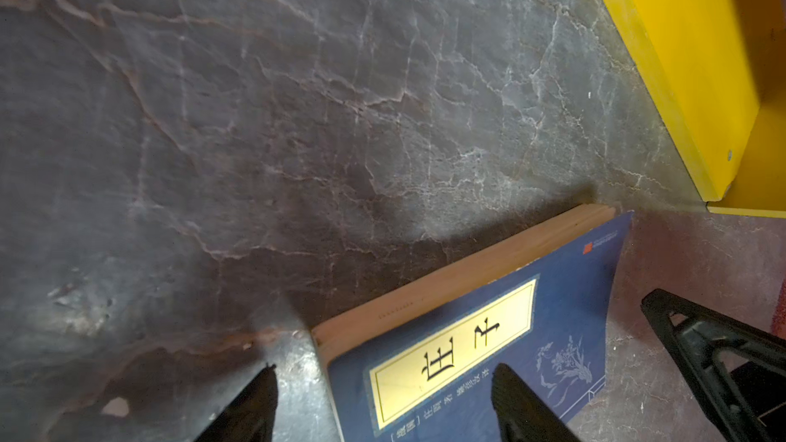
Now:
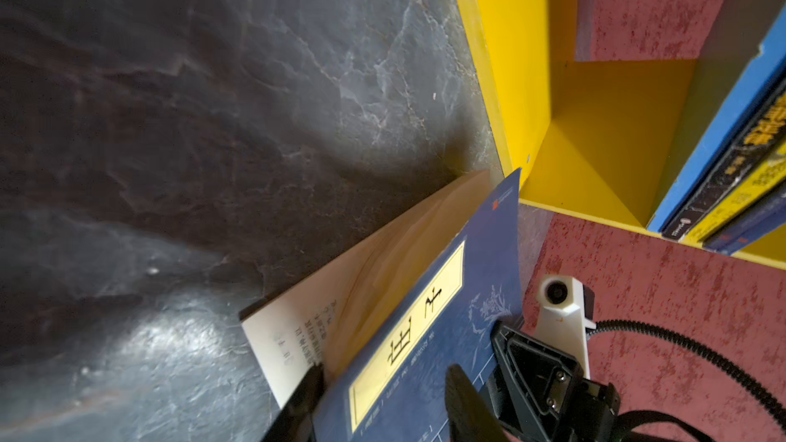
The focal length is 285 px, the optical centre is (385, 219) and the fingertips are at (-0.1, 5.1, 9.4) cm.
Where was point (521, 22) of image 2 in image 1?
[690, 1]
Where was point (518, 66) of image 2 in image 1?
[694, 48]
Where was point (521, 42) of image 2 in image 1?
[693, 21]
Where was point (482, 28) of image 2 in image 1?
[639, 18]
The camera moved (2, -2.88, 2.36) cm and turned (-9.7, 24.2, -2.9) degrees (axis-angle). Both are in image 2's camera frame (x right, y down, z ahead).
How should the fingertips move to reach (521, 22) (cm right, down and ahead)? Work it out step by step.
In image 1: (690, 1)
Lens distortion: small, but non-square pixels can throw off triangulation
Depth by eye ≈ 22.0 cm
Right of the camera ≈ 10.6 cm
Down from the camera ≈ -14.3 cm
Offset = (right, down, depth) - fingertips = (10.6, -14.3, 22.0) - (-0.1, 5.1, 9.4) = (10.7, -19.4, 12.6) cm
Between the fingers? no
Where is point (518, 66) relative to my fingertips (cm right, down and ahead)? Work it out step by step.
In image 1: (694, 48)
Lens distortion: small
Corrected for the turn = (694, 48) rotated by (9.7, -24.2, 2.9) degrees = (529, 48)
Disparity in y = 48 - 66 = -18 px
Pixels from centre = 48 - 219 = -171 px
Depth = (focal length * move down - pixels from centre * move ahead) / disparity = (285 * (-2.88) - (-171) * 2.36) / (-18) = (-820.8 - (-403.56)) / (-18) = -417.24 / (-18) = 23.2 cm
Right of the camera ≈ 10.9 cm
Down from the camera ≈ -11.7 cm
Offset = (right, down, depth) - fingertips = (10.9, -11.7, 23.2) - (-0.1, 5.1, 9.4) = (11.0, -16.8, 13.8) cm
Between the fingers? no
